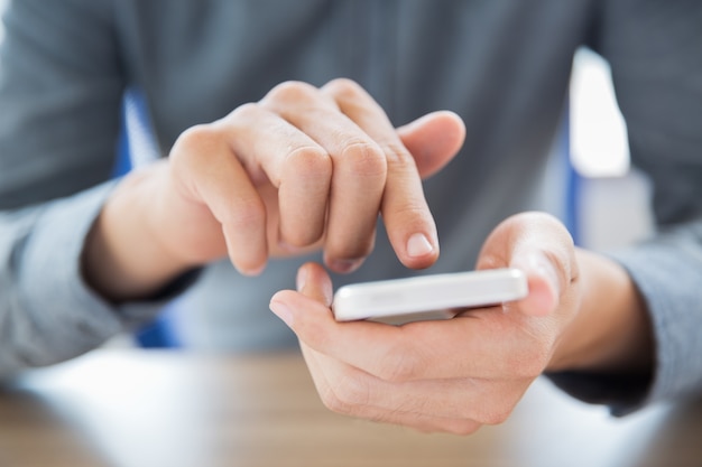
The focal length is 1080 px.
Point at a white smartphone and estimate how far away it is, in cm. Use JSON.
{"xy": [428, 296], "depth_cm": 34.3}
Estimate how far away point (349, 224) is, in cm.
44.4
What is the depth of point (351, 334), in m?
0.376
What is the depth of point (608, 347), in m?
0.510
